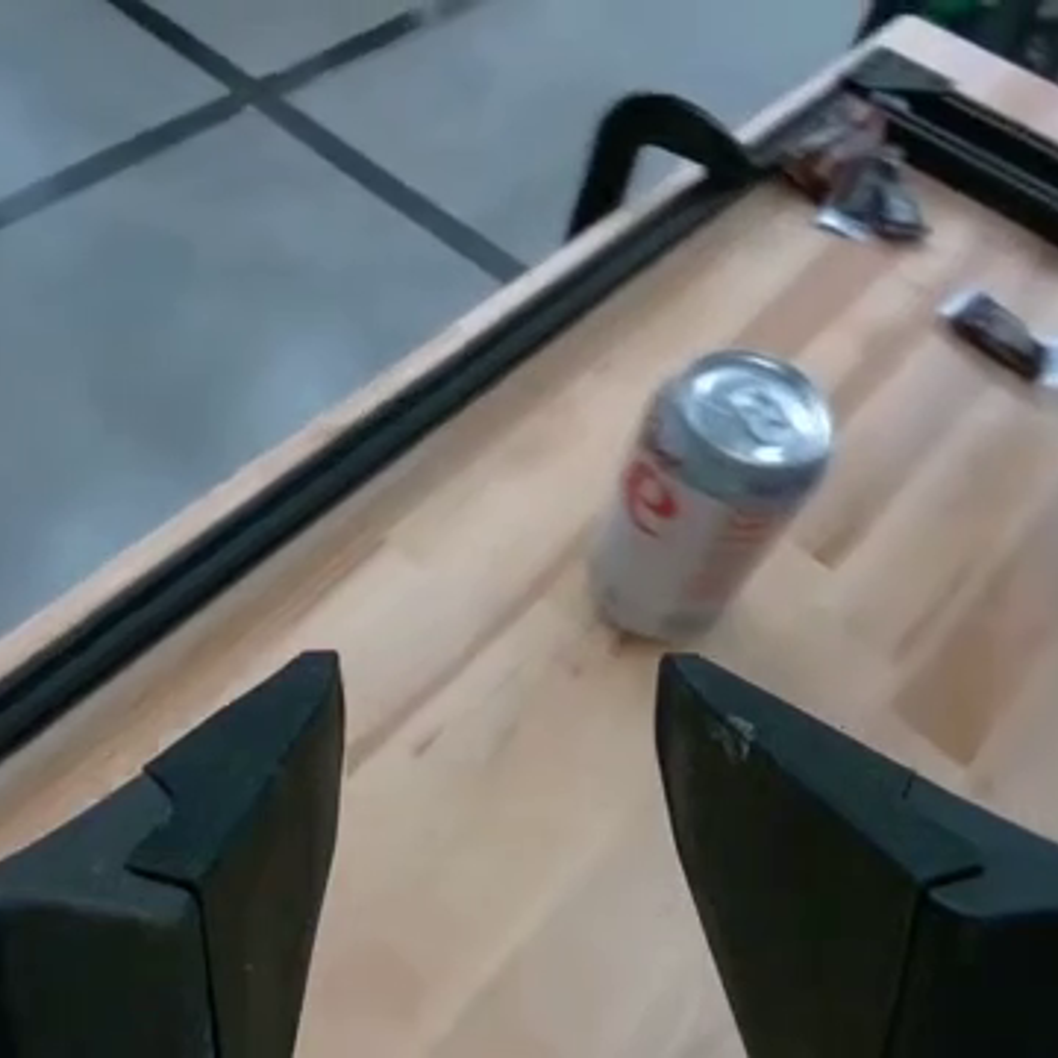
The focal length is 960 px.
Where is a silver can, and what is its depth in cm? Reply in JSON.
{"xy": [712, 492], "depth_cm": 32.9}
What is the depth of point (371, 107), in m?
2.104
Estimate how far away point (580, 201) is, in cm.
64.4
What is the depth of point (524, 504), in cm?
45.2
